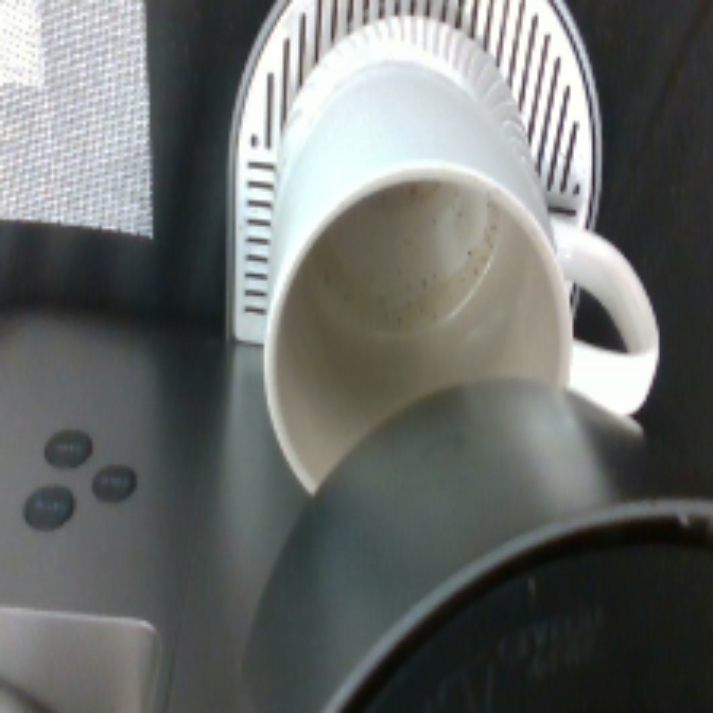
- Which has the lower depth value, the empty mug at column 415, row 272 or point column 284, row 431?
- Point column 284, row 431
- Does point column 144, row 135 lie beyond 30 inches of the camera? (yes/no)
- No
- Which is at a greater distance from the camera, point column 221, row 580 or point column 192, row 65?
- Point column 192, row 65
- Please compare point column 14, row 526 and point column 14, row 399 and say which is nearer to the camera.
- Point column 14, row 526
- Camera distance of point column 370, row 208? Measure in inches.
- Approx. 12.5 inches
